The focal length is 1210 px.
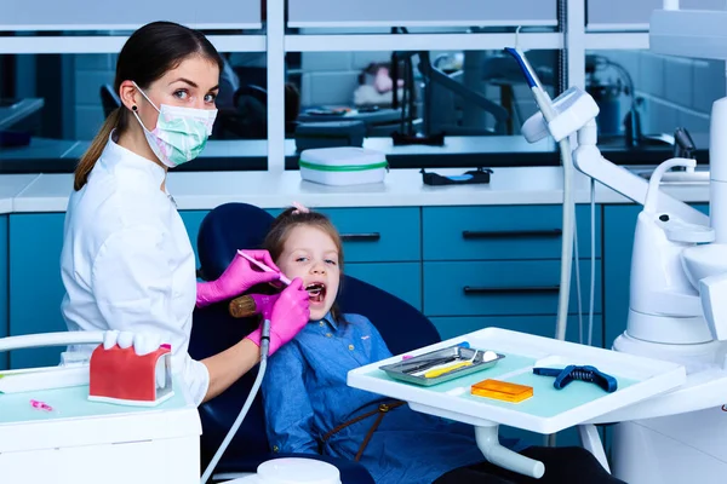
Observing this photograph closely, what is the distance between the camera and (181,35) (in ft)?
7.17

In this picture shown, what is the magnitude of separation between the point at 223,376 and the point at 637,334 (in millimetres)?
838

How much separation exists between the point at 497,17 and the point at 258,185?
1.04 m

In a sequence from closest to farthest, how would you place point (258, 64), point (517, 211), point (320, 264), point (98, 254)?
point (98, 254)
point (320, 264)
point (517, 211)
point (258, 64)

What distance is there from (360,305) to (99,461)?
4.36 ft

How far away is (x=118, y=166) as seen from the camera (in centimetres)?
213

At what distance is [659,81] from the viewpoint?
18.8ft

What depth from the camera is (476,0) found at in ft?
13.2

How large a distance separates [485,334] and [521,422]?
575 millimetres

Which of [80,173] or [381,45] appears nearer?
[80,173]

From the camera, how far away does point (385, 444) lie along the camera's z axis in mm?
2369

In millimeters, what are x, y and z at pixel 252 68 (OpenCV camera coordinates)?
(-417, -654, 4543)

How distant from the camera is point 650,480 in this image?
2.44 m

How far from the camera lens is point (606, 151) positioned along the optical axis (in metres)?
4.22

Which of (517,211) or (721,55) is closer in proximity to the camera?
(721,55)

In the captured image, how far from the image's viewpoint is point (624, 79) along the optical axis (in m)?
5.21

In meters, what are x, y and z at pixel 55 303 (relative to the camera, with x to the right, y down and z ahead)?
(-0.87, 0.17, 3.41)

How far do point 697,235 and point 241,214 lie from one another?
97 cm

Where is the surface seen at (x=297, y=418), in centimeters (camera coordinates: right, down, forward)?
(-13, 35, 237)

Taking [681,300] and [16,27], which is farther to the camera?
[16,27]

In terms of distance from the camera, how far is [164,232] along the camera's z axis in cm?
210

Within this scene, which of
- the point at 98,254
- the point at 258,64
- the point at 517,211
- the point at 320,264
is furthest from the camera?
the point at 258,64

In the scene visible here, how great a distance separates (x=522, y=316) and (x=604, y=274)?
26 cm
